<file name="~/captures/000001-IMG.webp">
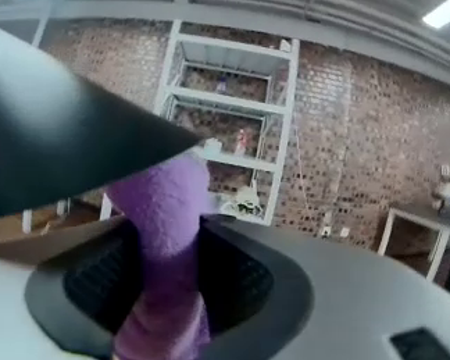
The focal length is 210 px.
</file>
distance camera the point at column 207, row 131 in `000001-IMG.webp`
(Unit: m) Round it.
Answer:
Around 2.1 m
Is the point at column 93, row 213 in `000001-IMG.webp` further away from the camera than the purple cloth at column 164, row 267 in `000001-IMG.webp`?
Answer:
Yes
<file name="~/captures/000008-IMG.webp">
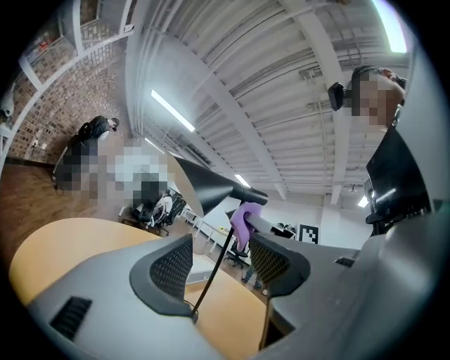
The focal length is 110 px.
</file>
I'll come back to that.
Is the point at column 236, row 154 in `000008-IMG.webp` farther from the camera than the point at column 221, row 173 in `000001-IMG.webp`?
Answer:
Yes
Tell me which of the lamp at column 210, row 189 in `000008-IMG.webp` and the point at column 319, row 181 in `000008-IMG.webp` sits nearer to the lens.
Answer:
The lamp at column 210, row 189 in `000008-IMG.webp`
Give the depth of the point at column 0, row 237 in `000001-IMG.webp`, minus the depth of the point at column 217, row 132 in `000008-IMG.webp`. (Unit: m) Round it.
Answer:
-1.6 m
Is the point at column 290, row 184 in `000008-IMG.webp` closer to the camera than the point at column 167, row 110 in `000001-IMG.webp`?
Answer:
No
